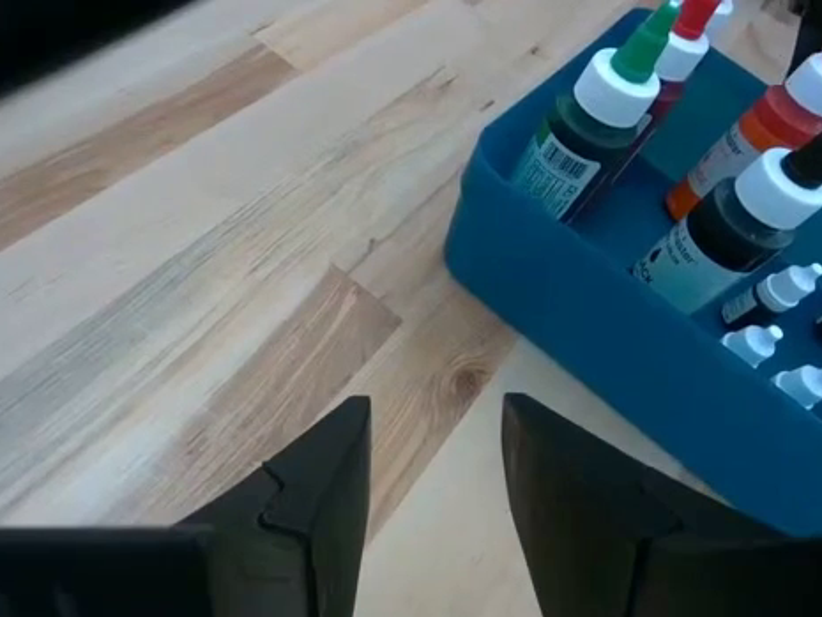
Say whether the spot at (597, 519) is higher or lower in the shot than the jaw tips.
lower
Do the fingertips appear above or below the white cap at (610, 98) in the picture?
below
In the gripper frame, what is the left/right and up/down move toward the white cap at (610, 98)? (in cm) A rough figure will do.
7 cm to the right; 6 cm up
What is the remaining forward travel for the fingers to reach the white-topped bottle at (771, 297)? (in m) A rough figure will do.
0.17 m
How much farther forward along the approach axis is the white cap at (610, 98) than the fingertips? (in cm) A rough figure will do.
13 cm
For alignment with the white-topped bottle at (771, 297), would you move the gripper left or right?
right
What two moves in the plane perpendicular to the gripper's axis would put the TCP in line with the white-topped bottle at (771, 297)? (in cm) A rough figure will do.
17 cm to the right; 3 cm down
